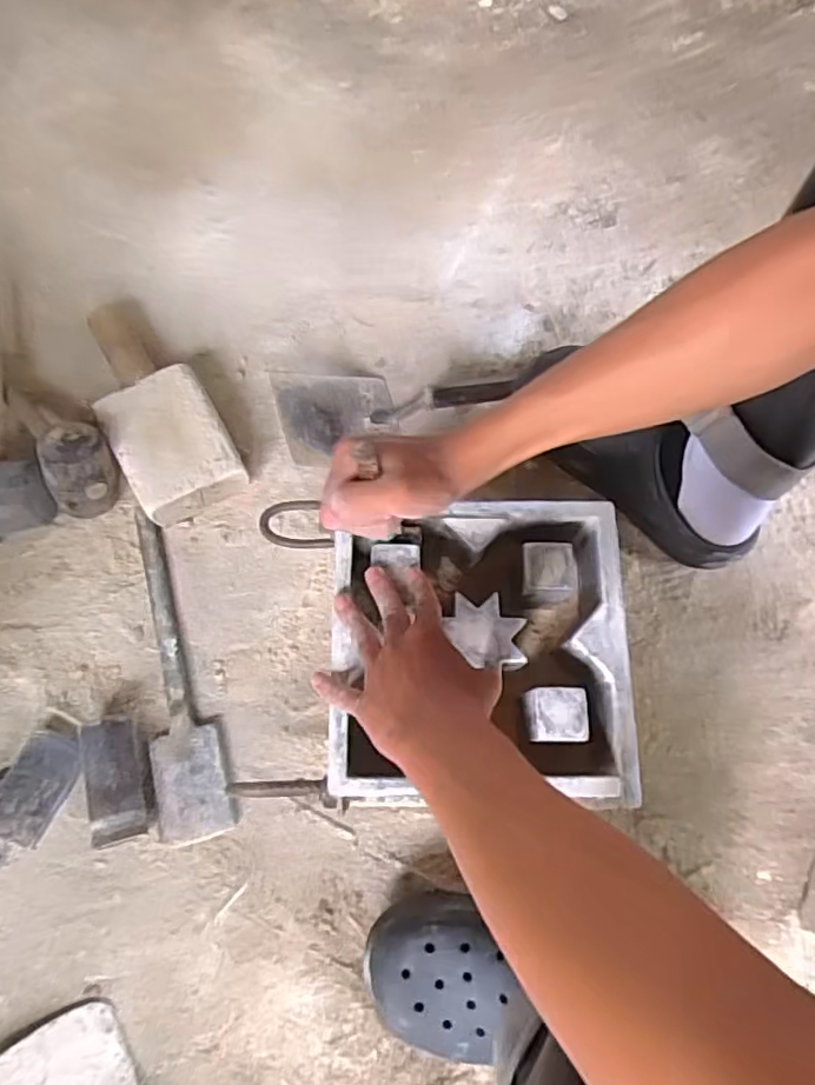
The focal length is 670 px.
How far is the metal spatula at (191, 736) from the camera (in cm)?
63.2
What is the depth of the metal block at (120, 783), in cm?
58.8
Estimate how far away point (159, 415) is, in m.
0.664
